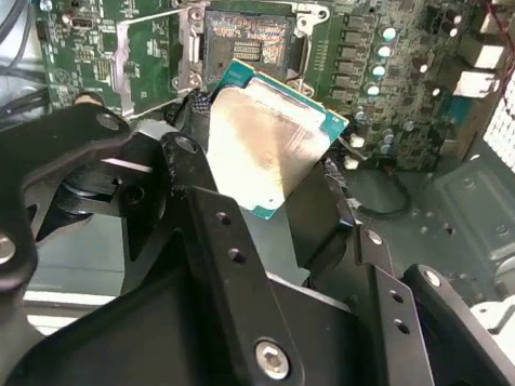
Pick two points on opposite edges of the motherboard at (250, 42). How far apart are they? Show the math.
Real span ~ 30.1 cm
Opposite edges: (41, 42), (501, 42)
Span in pixels = 501 - 41 = 460 px
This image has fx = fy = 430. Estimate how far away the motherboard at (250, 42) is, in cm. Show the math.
Distance from the camera = focal length * real span / span in pixels = 430 * 30.1 / 460 = 28.1 cm
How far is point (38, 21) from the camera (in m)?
0.285
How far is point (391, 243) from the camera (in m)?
0.285
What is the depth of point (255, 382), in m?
0.057
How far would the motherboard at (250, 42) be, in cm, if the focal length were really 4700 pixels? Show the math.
Distance from the camera = focal length * real span / span in pixels = 4700 * 30.1 / 460 = 307.5 cm
